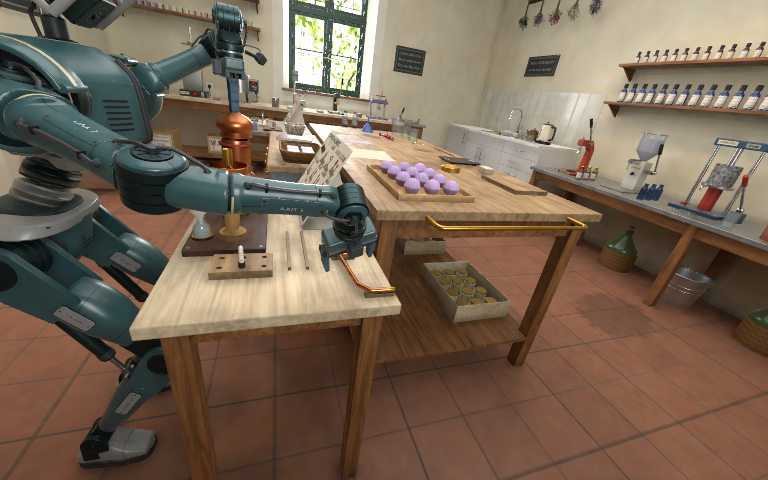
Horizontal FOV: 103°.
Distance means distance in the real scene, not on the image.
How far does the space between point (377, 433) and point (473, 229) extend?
866mm

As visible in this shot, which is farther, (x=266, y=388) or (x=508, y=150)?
(x=508, y=150)

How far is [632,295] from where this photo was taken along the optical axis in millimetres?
2450

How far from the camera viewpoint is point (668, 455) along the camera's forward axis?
125.4 centimetres

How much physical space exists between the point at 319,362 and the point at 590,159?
10.766 feet

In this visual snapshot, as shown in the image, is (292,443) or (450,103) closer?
(292,443)

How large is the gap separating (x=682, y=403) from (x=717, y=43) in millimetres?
2807

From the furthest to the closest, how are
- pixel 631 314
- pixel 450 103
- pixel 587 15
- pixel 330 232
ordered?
pixel 450 103 → pixel 587 15 → pixel 631 314 → pixel 330 232

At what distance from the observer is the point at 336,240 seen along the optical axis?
2.065ft

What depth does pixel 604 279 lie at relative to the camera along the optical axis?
8.673ft

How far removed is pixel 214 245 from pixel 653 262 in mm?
3631

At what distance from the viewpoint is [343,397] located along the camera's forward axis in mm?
1294

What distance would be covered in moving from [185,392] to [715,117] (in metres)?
3.805

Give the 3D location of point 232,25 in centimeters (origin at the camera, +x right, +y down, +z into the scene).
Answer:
(-38.1, -54.0, 77.1)

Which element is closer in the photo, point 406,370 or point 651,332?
point 406,370

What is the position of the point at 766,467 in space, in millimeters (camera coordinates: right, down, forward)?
(1579, 939, 1264)

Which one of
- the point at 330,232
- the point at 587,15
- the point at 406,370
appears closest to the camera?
the point at 330,232

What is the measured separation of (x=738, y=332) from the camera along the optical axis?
206.9cm

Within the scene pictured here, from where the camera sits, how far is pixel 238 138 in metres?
0.871

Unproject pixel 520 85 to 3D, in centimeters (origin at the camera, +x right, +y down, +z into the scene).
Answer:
(196.3, -222.2, 440.4)

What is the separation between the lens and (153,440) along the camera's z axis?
1.032 metres

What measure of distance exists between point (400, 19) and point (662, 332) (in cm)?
471.5

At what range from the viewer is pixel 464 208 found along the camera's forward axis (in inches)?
41.02
